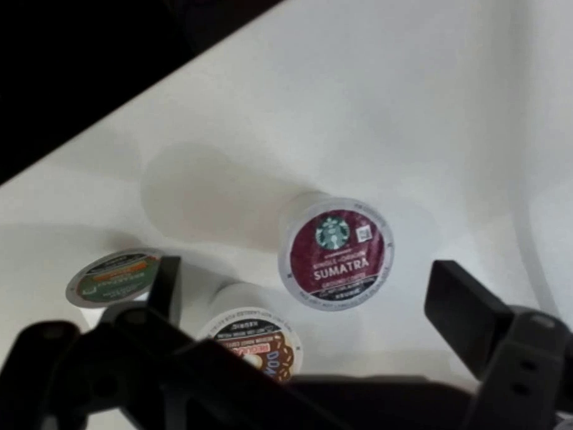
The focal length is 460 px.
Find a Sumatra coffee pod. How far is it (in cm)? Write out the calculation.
Position in the image: (337, 245)
Opposite edges: (281, 250), (393, 254)
Size in the image = sqrt((393 - 281)^2 + (254 - 250)^2) = 112 px
Actual size ≈ 5.0 cm
Depth = focal length * actual size / size in the image = 460 * 5.0 / 112 = 20.5 cm
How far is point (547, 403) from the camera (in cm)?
8.1
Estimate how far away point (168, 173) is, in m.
0.235
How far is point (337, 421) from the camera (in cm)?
7.5
